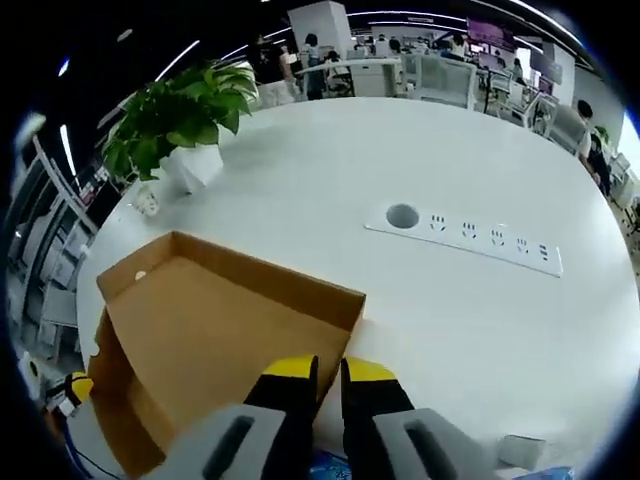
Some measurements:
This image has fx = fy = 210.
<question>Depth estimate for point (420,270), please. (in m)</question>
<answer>It's roughly 0.206 metres from the lens.</answer>
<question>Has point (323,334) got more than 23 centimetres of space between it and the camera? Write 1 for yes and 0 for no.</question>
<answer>0</answer>
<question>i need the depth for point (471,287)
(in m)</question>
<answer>That's 0.182 metres.</answer>
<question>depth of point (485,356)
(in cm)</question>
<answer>About 14.1 centimetres.</answer>
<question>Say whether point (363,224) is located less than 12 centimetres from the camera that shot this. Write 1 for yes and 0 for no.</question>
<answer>0</answer>
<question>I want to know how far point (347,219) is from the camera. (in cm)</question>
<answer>About 26.5 centimetres from the camera.</answer>
